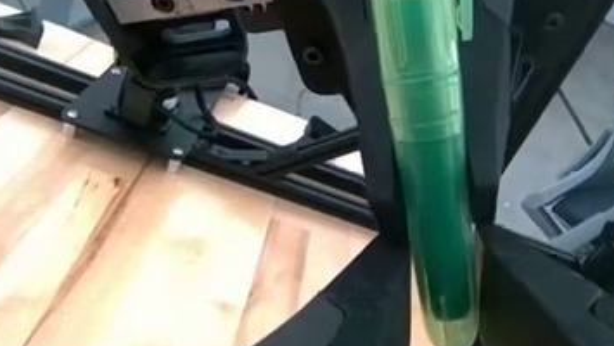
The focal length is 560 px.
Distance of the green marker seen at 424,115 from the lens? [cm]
Around 8.5 cm
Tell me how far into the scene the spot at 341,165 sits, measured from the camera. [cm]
Around 71.3 cm
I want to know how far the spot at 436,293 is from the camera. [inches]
Around 3.7 in
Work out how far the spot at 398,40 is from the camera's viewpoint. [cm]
Around 8.2 cm
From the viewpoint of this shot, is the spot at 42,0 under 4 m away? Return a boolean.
True
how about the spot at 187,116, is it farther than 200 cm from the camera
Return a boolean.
False
